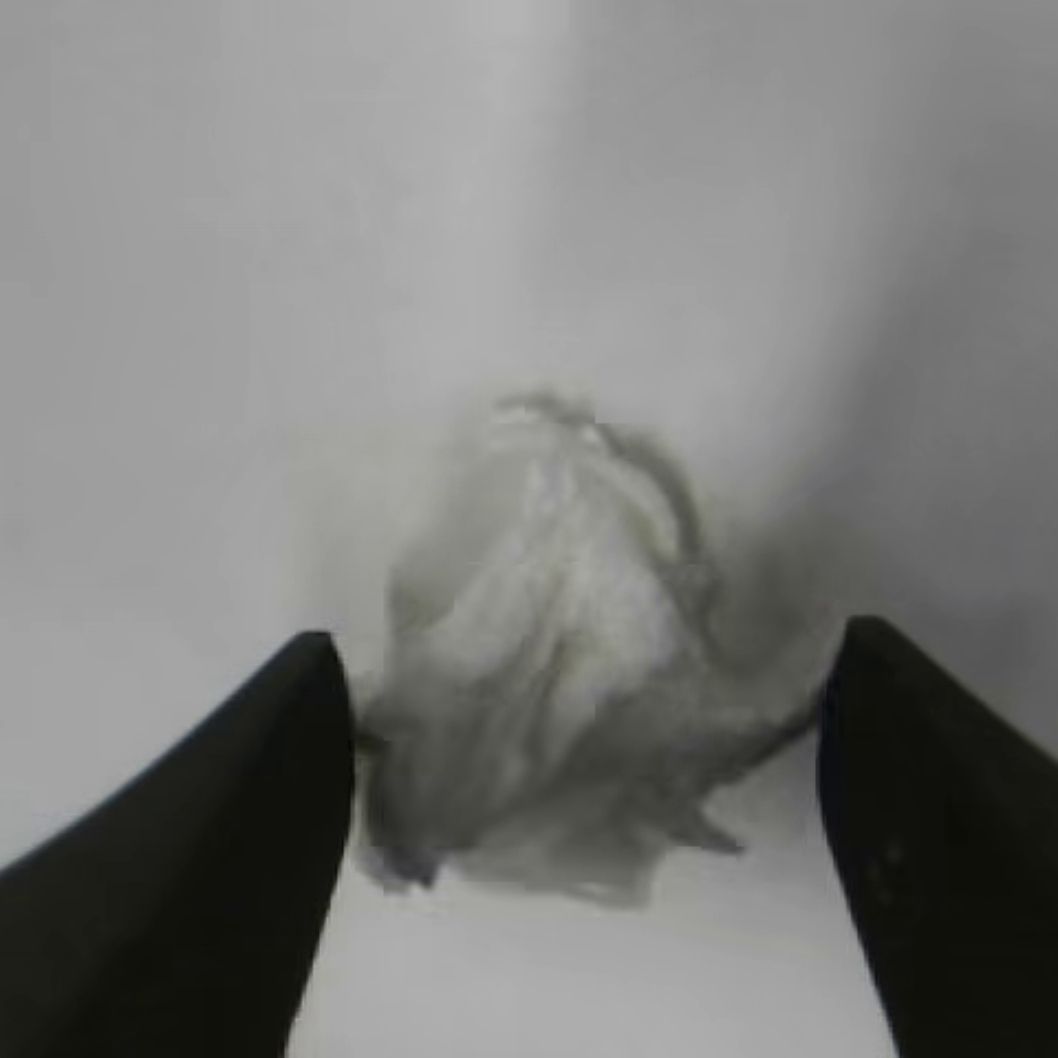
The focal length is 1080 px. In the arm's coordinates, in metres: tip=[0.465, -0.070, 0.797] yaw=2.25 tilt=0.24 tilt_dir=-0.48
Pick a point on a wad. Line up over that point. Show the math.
Wad: at (563, 664)
Where the gripper would land: (589, 715)
Offset right in the picture ≈ -0.003 m
Offset up in the picture ≈ 0.005 m
Picture right, in the arm's axes = (cos(yaw), sin(yaw)) = (cos(2.25), sin(2.25)) = (-0.628, 0.778)
Picture up, in the arm's axes = (-sin(yaw), cos(yaw)) = (-0.778, -0.628)
Move = offset right · picture right + offset up · picture up = -0.003 · (-0.628, 0.778) + 0.005 · (-0.778, -0.628) = (-0.002, -0.005) m
Target = tip + move = (0.465, -0.070) + (-0.002, -0.005) = (0.463, -0.075) m
Distance to move = √((-0.002)² + (-0.005)²) = 0.005 m
Lined up already (within 0.02 m)? 0.005 < 0.02, so yes
